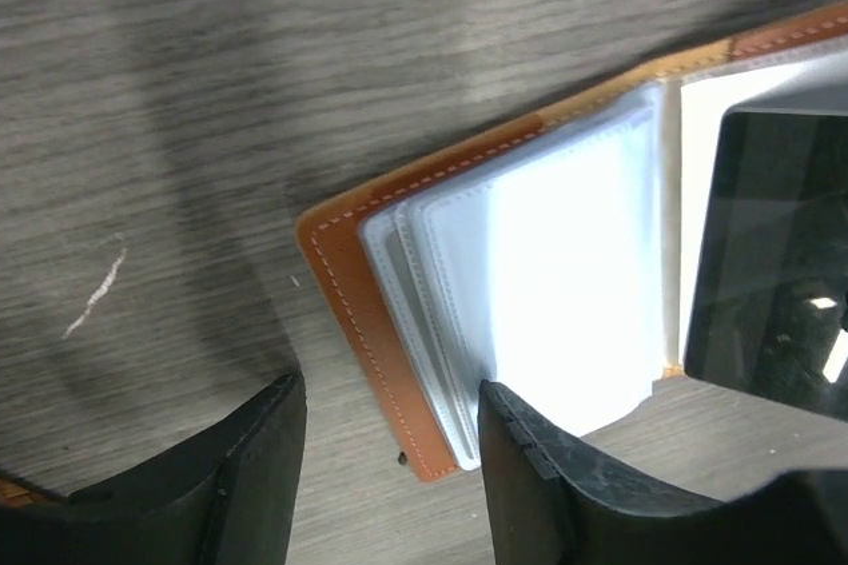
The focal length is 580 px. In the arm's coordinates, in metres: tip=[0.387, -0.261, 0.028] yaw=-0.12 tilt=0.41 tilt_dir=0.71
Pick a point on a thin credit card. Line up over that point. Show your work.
Thin credit card: pixel (808, 263)
Going straight down, the gripper lands at: (382, 380)
Gap right in the picture ≈ 0.098 m
Gap up in the picture ≈ 0.034 m
Picture right, in the arm's axes = (cos(yaw), sin(yaw)) = (cos(-0.12), sin(-0.12)) = (0.993, -0.120)
Picture up, in the arm's axes = (-sin(yaw), cos(yaw)) = (0.120, 0.993)
Move = gap right × picture right + gap up × picture up = 0.098 × (0.993, -0.120) + 0.034 × (0.120, 0.993) = (0.101, 0.022) m
Target = tip + move = (0.387, -0.261) + (0.101, 0.022) = (0.488, -0.239) m
Distance to move = √(0.101² + 0.022²) = 0.103 m
Lined up before moving (within 0.02 m)? 0.103 ≥ 0.02, so no
